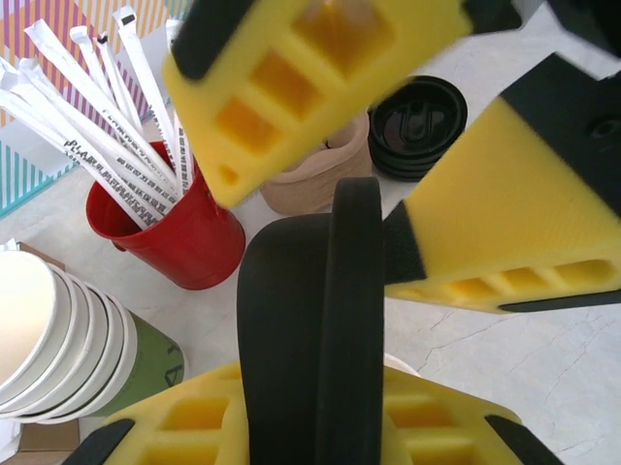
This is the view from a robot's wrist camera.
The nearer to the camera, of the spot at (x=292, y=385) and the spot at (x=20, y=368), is the spot at (x=292, y=385).
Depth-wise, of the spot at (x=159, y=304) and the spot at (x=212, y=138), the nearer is the spot at (x=212, y=138).
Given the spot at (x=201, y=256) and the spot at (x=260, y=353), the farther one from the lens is the spot at (x=201, y=256).
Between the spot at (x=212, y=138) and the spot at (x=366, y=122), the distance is 260 millimetres.
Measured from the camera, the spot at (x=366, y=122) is 304 millimetres away.
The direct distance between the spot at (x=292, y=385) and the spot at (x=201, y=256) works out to 287 millimetres.
